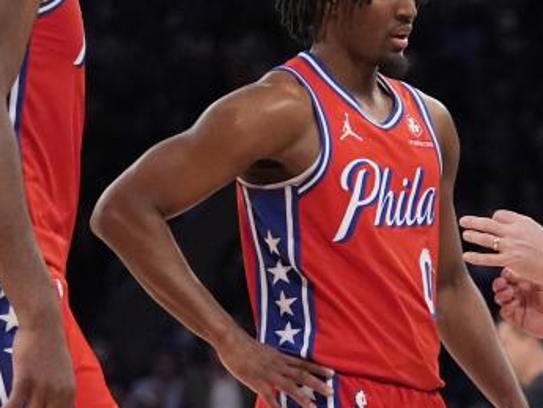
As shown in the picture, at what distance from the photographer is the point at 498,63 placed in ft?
125

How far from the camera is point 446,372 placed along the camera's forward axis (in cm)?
3165

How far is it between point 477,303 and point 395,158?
2.62 ft

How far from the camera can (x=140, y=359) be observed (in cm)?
3214

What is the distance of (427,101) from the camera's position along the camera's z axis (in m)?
9.86

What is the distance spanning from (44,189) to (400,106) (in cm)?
229

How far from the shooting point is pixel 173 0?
39923 millimetres

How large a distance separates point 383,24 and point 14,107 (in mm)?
2274

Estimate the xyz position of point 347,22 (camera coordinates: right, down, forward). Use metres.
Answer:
(0.18, -0.42, 9.40)

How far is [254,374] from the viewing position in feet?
29.2

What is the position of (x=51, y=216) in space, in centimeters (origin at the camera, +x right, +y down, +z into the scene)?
(-41, 2, 741)

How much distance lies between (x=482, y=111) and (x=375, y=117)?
27.5 meters

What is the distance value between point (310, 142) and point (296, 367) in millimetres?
538

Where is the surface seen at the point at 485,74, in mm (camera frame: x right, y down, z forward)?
(2017, -1217, 37798)

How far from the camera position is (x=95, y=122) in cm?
3688

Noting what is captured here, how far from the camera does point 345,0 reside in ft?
30.9

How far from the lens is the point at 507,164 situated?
3545 cm
